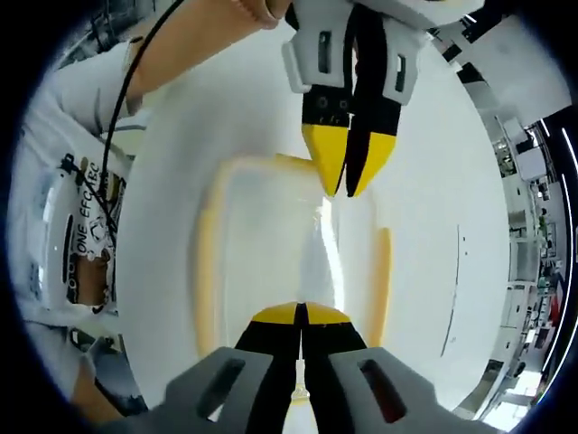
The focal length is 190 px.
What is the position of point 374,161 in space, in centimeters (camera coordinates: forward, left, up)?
(11.4, -4.9, 3.8)

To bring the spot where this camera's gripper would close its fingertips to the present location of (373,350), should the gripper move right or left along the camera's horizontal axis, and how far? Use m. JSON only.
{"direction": "right", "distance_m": 0.018}

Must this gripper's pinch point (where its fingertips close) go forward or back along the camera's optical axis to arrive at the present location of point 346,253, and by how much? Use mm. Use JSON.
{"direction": "forward", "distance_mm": 93}

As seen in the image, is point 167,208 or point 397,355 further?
point 397,355

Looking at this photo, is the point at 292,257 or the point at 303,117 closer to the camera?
the point at 303,117

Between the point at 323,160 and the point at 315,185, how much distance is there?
0.116 meters

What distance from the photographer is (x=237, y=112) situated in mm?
214

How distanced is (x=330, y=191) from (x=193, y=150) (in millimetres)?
174

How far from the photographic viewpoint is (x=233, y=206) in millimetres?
197

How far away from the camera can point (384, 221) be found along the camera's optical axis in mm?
243

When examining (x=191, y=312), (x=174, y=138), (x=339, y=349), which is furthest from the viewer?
(x=174, y=138)

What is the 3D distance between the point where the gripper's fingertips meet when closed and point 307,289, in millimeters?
79

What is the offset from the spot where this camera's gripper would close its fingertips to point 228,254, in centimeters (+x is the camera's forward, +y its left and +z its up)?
(6.0, 8.5, 1.9)

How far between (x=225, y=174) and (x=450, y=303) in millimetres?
446

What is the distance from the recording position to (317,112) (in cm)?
9.2

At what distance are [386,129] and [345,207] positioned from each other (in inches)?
5.32

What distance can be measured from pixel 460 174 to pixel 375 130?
422mm

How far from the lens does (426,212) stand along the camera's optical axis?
271 mm

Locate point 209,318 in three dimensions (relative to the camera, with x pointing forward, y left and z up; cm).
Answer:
(17.0, 9.8, -10.7)

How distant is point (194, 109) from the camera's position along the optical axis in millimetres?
199

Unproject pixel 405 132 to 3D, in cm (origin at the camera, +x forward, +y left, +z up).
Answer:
(29.1, -19.8, 16.4)

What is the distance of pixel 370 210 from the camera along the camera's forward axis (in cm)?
24.0

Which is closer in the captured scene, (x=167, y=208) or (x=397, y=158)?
(x=167, y=208)

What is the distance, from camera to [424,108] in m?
0.339

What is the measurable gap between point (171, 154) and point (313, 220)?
194 millimetres

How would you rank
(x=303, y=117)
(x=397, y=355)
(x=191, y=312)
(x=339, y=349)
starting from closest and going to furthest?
(x=339, y=349) < (x=303, y=117) < (x=191, y=312) < (x=397, y=355)

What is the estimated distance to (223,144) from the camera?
8.01 inches
